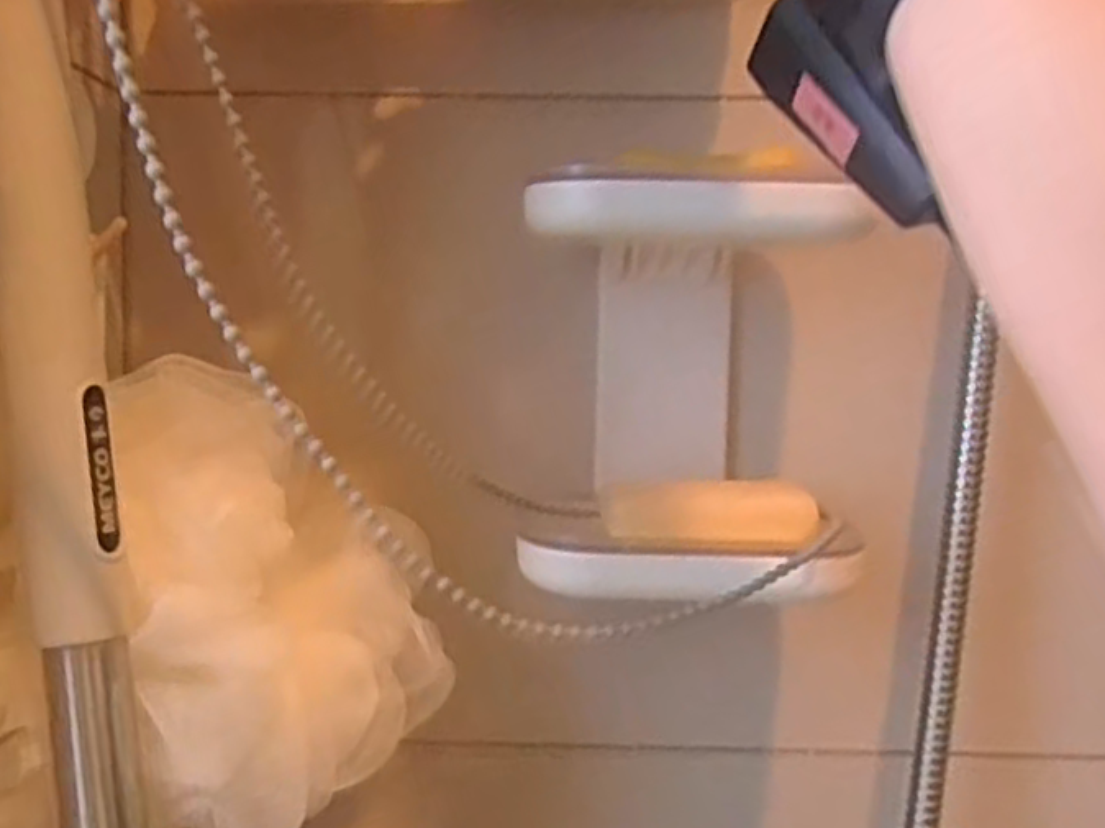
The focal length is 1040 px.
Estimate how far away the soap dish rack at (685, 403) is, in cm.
40.9
